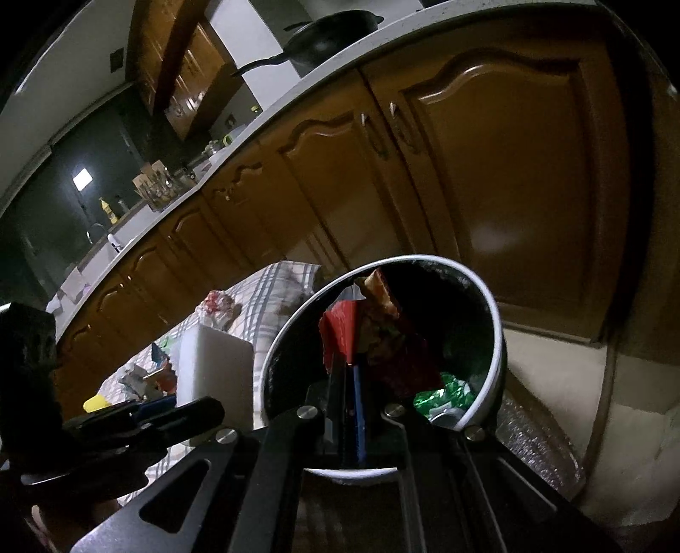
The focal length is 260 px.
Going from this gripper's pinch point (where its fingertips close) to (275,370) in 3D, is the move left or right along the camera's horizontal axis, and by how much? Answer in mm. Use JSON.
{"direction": "left", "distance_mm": 65}

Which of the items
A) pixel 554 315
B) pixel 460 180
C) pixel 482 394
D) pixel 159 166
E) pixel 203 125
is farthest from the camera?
pixel 203 125

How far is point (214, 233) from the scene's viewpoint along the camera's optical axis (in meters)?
1.498

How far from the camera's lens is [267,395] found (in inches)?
7.95

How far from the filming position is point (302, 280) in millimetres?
472

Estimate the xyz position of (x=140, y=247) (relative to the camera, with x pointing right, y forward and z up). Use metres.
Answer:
(-1.213, 1.189, 0.263)

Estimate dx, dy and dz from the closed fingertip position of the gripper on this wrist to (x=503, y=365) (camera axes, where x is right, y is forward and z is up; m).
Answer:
(0.095, 0.003, -0.008)

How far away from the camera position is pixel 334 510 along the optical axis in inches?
5.93

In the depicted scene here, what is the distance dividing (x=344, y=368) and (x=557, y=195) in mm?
475

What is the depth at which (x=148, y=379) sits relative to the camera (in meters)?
0.301

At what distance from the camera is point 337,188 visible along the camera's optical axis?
2.243 ft

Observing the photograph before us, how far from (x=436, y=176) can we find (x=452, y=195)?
53mm

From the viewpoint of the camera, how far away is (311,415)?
80 mm

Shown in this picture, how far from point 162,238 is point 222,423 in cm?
159.3

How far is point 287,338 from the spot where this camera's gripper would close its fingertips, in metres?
0.139

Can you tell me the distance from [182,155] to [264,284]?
2.145m

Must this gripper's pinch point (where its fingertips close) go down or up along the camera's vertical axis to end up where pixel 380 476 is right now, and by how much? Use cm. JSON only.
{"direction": "down", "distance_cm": 6.3}

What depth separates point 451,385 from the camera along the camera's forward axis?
28.4 cm

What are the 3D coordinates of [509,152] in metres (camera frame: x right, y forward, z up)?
(0.282, 0.334, 0.238)

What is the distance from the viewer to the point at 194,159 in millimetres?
1637

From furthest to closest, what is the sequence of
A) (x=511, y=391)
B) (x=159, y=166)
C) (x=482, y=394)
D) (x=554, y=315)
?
(x=159, y=166), (x=554, y=315), (x=511, y=391), (x=482, y=394)

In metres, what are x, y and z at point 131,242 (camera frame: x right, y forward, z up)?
(-1.256, 1.138, 0.293)

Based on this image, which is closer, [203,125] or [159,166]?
[159,166]

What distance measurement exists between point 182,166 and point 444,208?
77.28 inches

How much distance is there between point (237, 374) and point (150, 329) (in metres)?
1.611

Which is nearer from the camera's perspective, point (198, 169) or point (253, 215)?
point (253, 215)

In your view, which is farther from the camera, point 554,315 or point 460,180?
point 554,315
